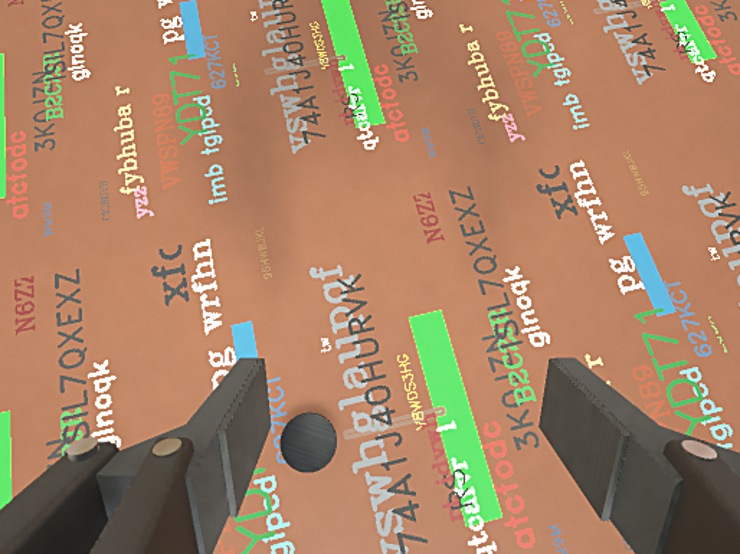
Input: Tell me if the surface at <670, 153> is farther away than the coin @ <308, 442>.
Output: Yes.
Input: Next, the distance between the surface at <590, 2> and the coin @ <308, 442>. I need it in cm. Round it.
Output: Approx. 25 cm.
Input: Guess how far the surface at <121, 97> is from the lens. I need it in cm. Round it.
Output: Approx. 18 cm.
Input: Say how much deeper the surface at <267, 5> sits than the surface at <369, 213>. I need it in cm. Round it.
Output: Approx. 3 cm.
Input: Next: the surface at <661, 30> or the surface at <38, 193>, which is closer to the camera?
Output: The surface at <38, 193>.
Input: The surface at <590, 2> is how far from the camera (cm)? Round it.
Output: Approx. 21 cm.
